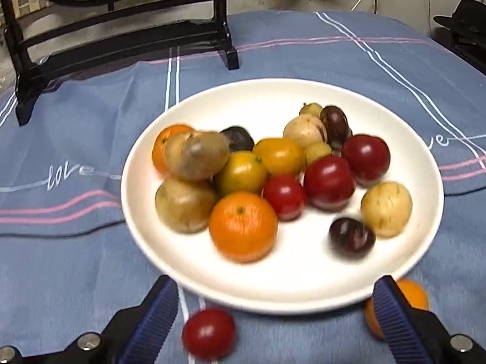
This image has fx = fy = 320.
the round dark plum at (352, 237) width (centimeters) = 3.0
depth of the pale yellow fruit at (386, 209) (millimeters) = 204
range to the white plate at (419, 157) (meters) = 0.257
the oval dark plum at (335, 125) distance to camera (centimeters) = 26.7
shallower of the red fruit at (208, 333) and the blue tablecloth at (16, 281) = red fruit
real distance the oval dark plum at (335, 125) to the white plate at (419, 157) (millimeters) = 80
